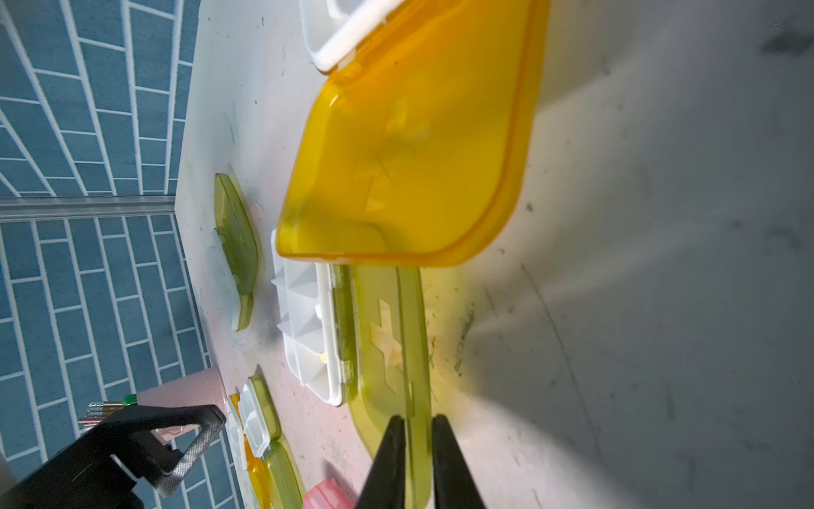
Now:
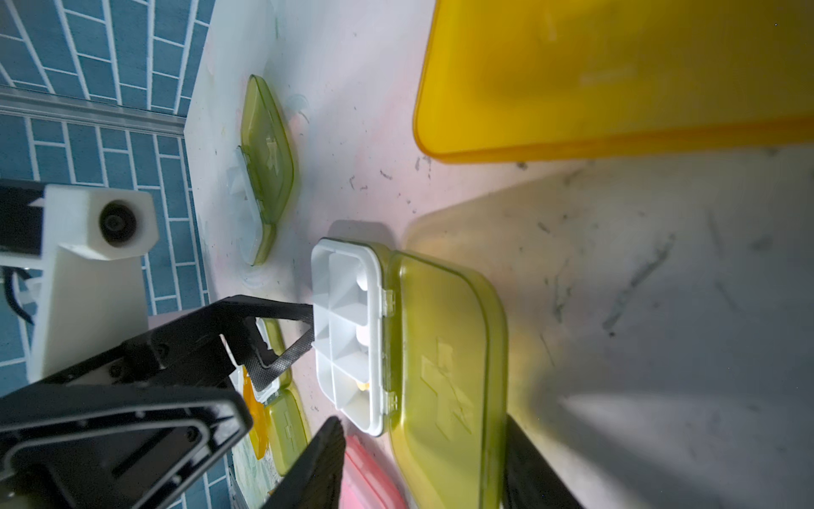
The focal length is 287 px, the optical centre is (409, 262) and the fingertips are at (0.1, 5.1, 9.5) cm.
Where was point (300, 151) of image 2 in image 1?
[260, 232]
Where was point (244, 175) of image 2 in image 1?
[221, 254]
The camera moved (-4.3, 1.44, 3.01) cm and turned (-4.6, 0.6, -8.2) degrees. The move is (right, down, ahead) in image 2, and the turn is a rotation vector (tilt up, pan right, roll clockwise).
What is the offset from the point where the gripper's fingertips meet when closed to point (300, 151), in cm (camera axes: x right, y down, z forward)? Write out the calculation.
Match in image 1: (260, 232)
Lens distortion: small
Without the rotation = (260, 232) rotated by (4.6, -0.6, 8.2) degrees = (262, 187)
Shift in x = 262 - 300 = -38 px
Pixels from centre = 262 - 409 = -147 px
Depth = (focal length * move right - pixels from centre * move ahead) / shift = (287 * (-4.3) - (-147) * 3.01) / (-38) = (-1234.1 - (-442.47)) / (-38) = -791.63 / (-38) = 20.8 cm
Right of the camera ≈ -7.9 cm
Down from the camera ≈ -7.5 cm
From the fingertips = (right, down, depth) - fingertips = (-7.9, -7.5, 20.8) - (0.1, 5.1, 9.5) = (-8.0, -12.6, 11.3) cm
Between the fingers? no
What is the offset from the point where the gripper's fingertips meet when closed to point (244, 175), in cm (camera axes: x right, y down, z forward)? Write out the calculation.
Match in image 1: (221, 254)
Lens distortion: small, but non-square pixels can throw off triangulation
Depth ≈ 26.3 cm
Right of the camera ≈ -15.2 cm
Down from the camera ≈ -7.4 cm
From the fingertips = (right, down, depth) - fingertips = (-15.2, -7.4, 26.3) - (0.1, 5.1, 9.5) = (-15.3, -12.5, 16.8) cm
Between the fingers? no
